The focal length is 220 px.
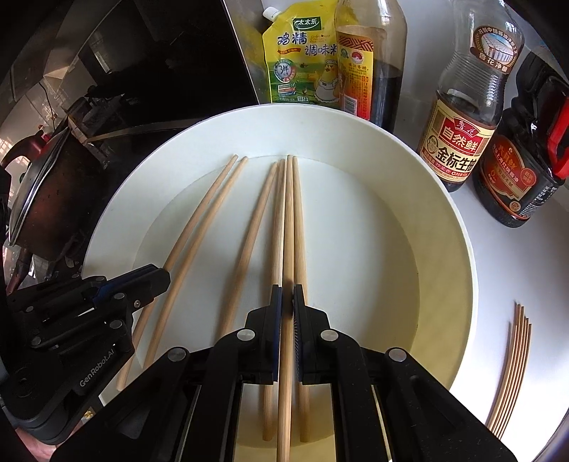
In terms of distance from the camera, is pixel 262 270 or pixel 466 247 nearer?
pixel 466 247

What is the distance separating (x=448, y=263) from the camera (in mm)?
103

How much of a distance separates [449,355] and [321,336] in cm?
7.4

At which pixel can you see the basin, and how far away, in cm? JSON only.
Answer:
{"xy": [458, 256], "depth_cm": 9.4}

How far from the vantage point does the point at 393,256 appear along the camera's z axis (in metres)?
0.151

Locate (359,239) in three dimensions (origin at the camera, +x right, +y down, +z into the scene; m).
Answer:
(0.056, -0.002, 0.161)

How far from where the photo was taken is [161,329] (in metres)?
0.155

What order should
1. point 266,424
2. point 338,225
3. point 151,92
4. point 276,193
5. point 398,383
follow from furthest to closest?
1. point 151,92
2. point 276,193
3. point 338,225
4. point 266,424
5. point 398,383

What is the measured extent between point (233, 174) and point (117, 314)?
0.165m

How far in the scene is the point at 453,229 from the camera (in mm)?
98

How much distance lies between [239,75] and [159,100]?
0.197 meters

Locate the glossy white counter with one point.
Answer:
[526, 263]

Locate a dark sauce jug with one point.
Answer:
[523,156]

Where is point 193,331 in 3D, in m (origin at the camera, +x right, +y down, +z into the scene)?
(-0.073, 0.071, 0.153)

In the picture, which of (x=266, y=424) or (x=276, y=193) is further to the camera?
(x=276, y=193)

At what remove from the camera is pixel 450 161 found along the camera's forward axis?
150 mm

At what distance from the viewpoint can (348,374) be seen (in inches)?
2.27

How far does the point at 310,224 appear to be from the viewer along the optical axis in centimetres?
17.4

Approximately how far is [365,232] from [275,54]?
26.3cm

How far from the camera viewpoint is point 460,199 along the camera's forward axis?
184 mm
